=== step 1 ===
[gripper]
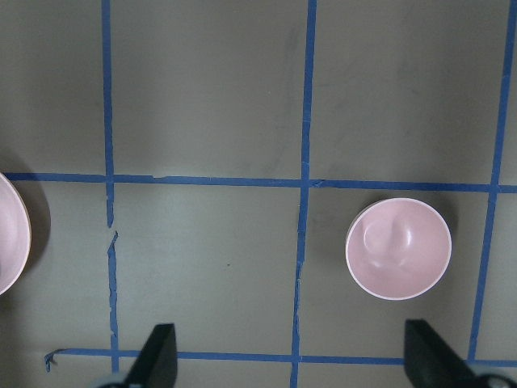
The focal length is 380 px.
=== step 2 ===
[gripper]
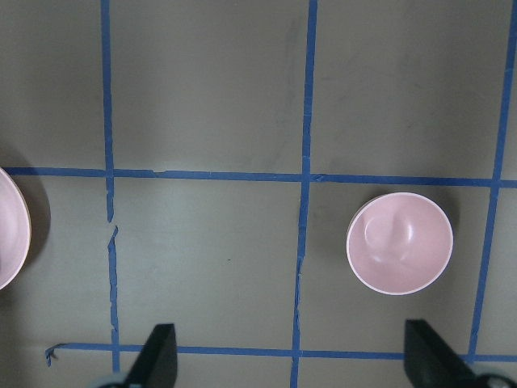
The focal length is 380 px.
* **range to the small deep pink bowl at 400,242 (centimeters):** 47.2
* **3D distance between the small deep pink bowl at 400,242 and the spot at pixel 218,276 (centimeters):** 23.5
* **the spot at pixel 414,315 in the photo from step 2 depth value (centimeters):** 49.3
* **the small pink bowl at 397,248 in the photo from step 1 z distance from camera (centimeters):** 47.5
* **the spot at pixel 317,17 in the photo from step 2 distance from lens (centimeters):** 42.9
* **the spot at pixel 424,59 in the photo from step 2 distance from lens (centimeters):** 43.5
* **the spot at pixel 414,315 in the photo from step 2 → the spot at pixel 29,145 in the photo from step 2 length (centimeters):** 53.3
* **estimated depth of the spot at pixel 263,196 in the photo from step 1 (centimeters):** 46.6
